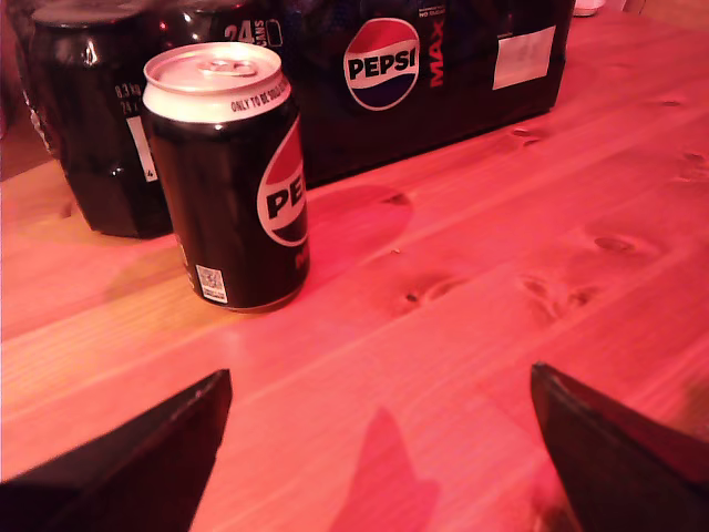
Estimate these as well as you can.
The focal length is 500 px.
Work out how far the standing can at (226, 183) is from point (479, 33).
A. 15.5 in
B. 5.9 in
C. 9.6 in
Answer:
C.
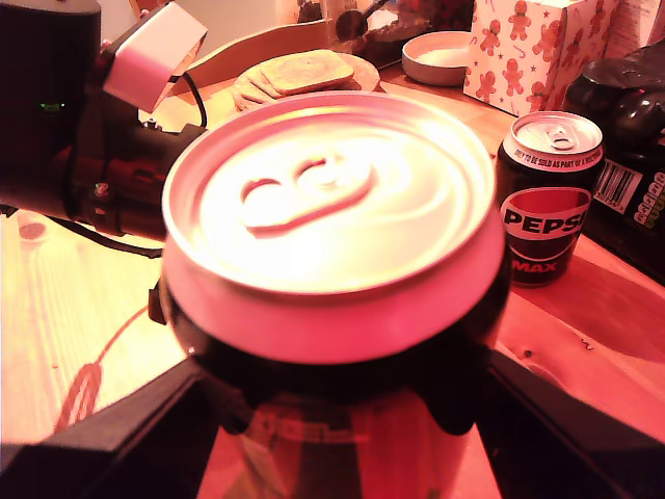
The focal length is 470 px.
Work out how far the tissue box at (530, 53) is from the black Pepsi can at (329, 222).
A. 7.9 in
B. 12.5 in
C. 19.7 in
D. 5.0 in
Answer:
C.
